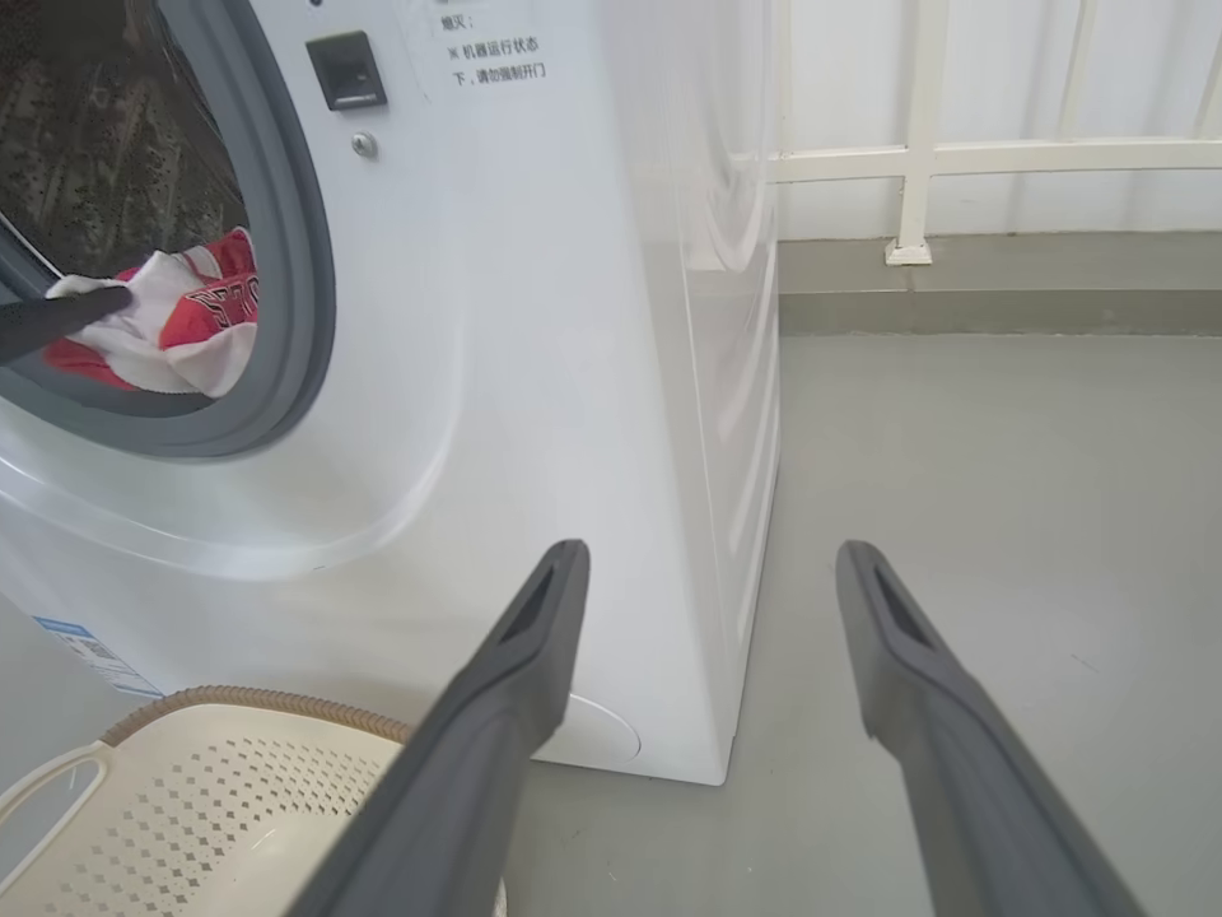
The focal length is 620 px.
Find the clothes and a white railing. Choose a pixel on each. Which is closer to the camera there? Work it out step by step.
Clothes: at (197, 317), depth ≈ 33.4 cm
White railing: at (1025, 156), depth ≈ 93.4 cm
Comparison: 33.4 < 93.4
Closer: clothes
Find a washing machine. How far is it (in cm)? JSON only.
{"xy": [541, 317], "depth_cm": 22.6}
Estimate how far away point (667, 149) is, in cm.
22.8
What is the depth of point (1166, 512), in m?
0.64
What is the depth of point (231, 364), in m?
0.32
